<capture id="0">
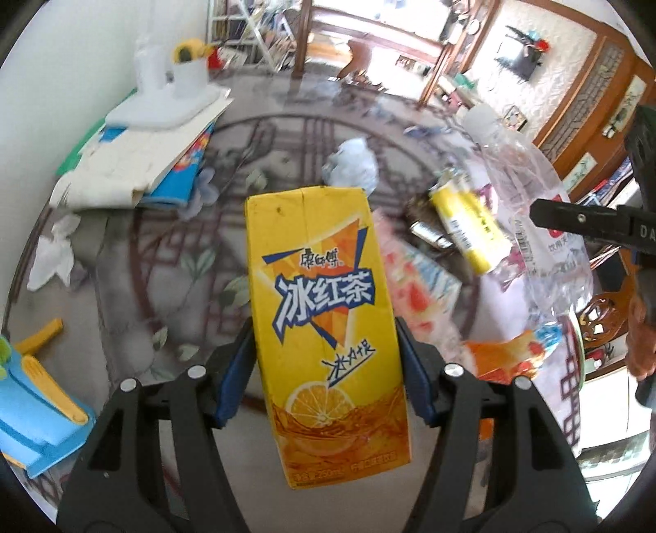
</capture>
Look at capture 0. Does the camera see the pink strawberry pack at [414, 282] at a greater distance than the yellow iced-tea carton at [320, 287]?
Yep
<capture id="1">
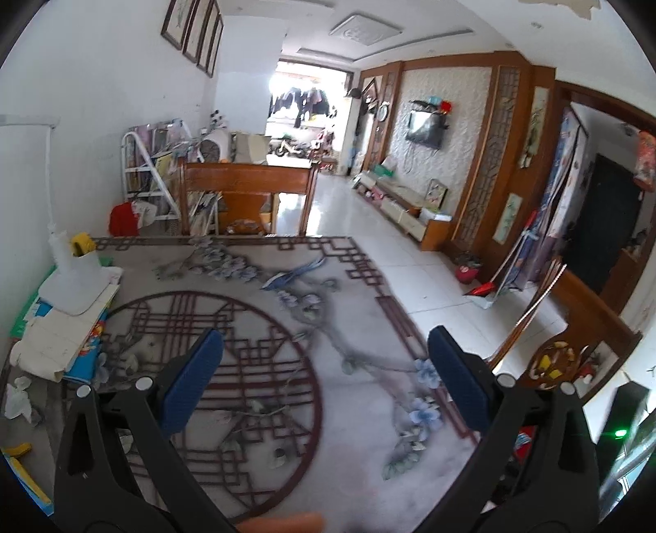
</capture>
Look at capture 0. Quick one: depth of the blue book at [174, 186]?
I'd estimate 23.7 centimeters.
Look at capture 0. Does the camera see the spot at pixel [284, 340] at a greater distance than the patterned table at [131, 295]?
Nope
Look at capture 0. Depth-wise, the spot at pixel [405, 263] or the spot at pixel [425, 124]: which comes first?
The spot at pixel [405, 263] is nearer.
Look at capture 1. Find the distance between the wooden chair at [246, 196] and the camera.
Approximately 69.4 centimeters.
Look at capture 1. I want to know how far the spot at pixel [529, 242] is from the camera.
The spot at pixel [529, 242] sits about 175.4 centimeters away.
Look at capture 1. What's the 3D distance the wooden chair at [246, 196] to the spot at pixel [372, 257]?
Roughly 175.8 centimeters.
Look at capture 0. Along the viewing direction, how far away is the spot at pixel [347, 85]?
51.4 centimeters, roughly.
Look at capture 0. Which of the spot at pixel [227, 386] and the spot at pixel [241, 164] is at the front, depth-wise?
Should be the spot at pixel [227, 386].
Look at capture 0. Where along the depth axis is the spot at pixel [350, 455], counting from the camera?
Around 8.1 centimeters.
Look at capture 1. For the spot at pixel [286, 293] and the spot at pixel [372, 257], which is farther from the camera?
The spot at pixel [372, 257] sits farther back.
